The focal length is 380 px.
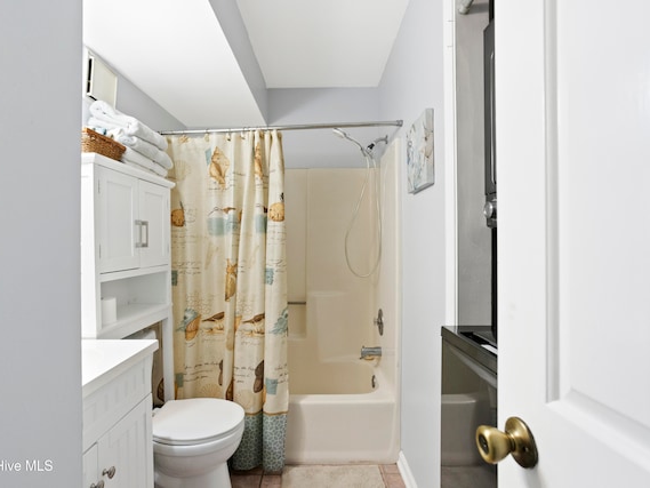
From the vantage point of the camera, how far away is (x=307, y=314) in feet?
9.78

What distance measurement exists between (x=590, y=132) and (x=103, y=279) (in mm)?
1585

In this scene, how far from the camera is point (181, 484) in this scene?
5.36ft

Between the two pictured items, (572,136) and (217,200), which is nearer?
(572,136)

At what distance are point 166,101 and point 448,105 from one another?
1.87 m

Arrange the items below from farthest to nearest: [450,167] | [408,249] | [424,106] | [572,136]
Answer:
1. [408,249]
2. [424,106]
3. [450,167]
4. [572,136]

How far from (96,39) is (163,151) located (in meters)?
0.56

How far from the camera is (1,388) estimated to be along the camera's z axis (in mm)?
385

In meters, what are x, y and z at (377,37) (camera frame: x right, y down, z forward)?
(0.33, -1.29, 2.37)

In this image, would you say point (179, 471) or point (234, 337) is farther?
point (234, 337)

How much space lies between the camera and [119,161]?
64.4 inches

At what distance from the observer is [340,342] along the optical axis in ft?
9.65

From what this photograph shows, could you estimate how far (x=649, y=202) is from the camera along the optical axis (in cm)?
35

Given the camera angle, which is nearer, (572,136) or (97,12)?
(572,136)

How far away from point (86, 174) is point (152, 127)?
1116 millimetres

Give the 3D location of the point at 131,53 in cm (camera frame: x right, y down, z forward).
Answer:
(-95, -94, 183)

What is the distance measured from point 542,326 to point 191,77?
7.17ft

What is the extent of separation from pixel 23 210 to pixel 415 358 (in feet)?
5.80

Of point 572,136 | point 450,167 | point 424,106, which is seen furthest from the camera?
point 424,106

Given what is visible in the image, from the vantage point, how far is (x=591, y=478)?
40 cm

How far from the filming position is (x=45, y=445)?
458mm

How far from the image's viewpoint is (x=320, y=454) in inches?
84.3

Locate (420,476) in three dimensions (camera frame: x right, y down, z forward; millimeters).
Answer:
(445, 1081, 1772)
